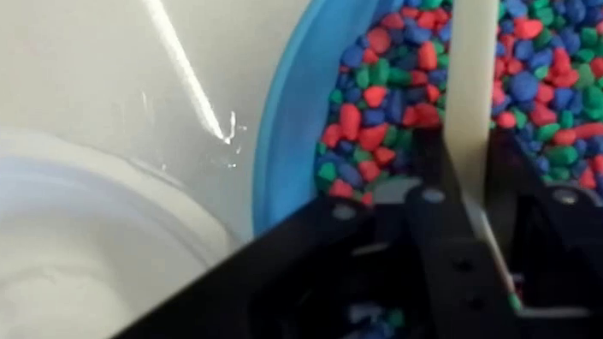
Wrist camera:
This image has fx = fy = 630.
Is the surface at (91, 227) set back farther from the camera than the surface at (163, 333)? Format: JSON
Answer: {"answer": true}
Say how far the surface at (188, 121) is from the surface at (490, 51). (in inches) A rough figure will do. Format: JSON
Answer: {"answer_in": 4}
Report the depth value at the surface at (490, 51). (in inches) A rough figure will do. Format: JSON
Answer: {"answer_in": 6}
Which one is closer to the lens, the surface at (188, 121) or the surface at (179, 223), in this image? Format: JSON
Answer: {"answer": "surface at (179, 223)"}
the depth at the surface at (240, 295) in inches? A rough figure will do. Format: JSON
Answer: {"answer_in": 4}
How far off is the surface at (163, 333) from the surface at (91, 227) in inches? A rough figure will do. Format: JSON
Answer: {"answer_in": 5}
